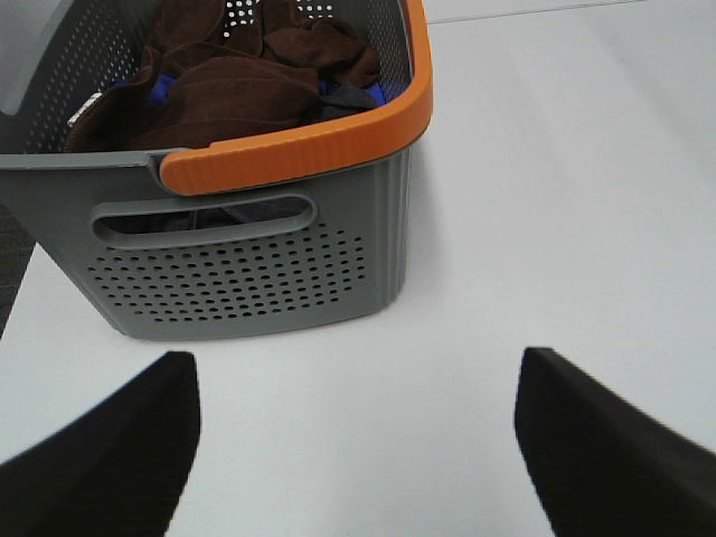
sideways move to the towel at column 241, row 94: 0.08 m left
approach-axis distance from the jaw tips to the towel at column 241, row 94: 0.32 m
